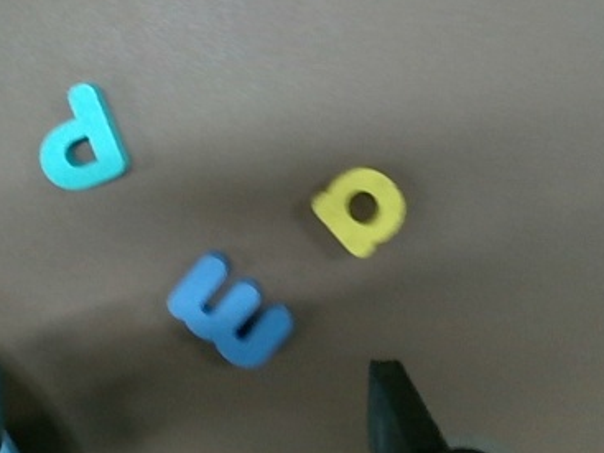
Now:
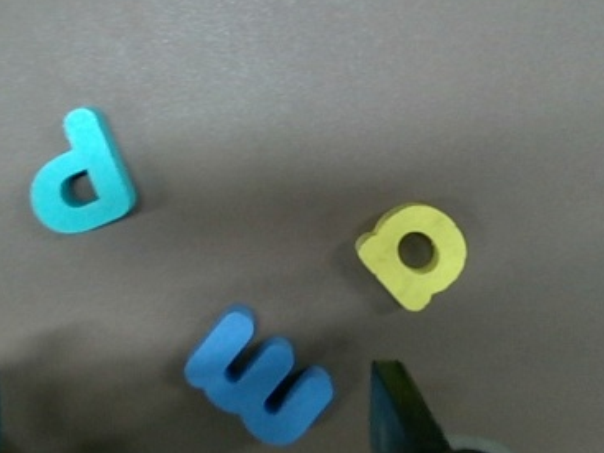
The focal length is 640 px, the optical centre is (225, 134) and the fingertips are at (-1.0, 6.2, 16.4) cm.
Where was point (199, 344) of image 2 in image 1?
[181, 283]
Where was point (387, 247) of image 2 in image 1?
[338, 204]
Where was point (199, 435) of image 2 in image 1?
[182, 360]
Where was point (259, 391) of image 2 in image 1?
[230, 322]
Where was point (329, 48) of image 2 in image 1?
[293, 36]
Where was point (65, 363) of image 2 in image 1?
[68, 301]
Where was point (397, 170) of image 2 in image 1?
[347, 140]
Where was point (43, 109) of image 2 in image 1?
[50, 84]
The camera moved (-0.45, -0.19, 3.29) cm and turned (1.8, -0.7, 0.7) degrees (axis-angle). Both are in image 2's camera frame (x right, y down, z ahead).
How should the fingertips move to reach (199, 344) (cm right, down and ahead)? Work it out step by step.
Match in image 1: (181, 283)
Lens distortion: small
Corrected for the turn = (181, 283) rotated by (-1.8, 0.7, -0.7) degrees = (190, 305)
Disparity in y = 305 − 344 = -39 px
Pixels from centre = 305 − 134 = 171 px
Depth = (focal length × move down − pixels from centre × move ahead) ÷ disparity = (640 × (-0.19) − 171 × 3.29) ÷ (-39) = (-121.6 − 562.59) ÷ (-39) = -684.19 ÷ (-39) = 17.5 cm
Right of the camera = (x − centre x) × depth ÷ focal length = (199 − 225) × 17.5 ÷ 640 = -0.7 cm
Down from the camera = (y − centre y) × depth ÷ focal length = (344 − 134) × 17.5 ÷ 640 = 5.7 cm
From the fingertips = (right, down, depth) − fingertips = (-0.7, 5.7, 17.5) − (-1.0, 6.2, 16.4) = (0.3, -0.5, 1.1) cm
If I closed now, would that point be between the fingertips? maybe
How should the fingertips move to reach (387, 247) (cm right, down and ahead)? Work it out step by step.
Match in image 1: (338, 204)
Lens distortion: small
Corrected for the turn = (338, 204) rotated by (-1.8, 0.7, -0.7) degrees = (348, 223)
Disparity in x = 348 − 387 = -39 px
Pixels from centre = 348 − 225 = 123 px
Depth = (focal length × move right − pixels from centre × move ahead) ÷ disparity = (640 × (-0.45) − 123 × 3.29) ÷ (-39) = (-288 − 404.67) ÷ (-39) = -692.67 ÷ (-39) = 17.8 cm
Right of the camera = (x − centre x) × depth ÷ focal length = (387 − 225) × 17.8 ÷ 640 = 4.5 cm
Down from the camera = (y − centre y) × depth ÷ focal length = (247 − 134) × 17.8 ÷ 640 = 3.1 cm
From the fingertips = (right, down, depth) − fingertips = (4.5, 3.1, 17.8) − (-1.0, 6.2, 16.4) = (5.5, -3.1, 1.4) cm
If I closed now, would that point be between the fingertips? no
